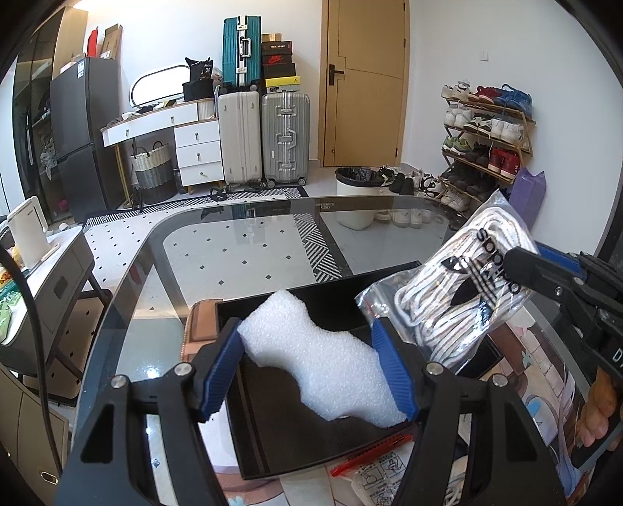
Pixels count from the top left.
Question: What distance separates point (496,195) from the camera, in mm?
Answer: Maybe 118 millimetres.

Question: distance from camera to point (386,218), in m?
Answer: Somewhere near 0.461 metres.

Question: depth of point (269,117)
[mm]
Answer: Estimated at 1466 millimetres.

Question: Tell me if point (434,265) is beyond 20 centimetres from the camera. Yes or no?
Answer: no

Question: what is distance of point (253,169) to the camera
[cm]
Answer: I'd say 169.6 centimetres.

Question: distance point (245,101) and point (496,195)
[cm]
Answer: Looks like 171.8 centimetres.

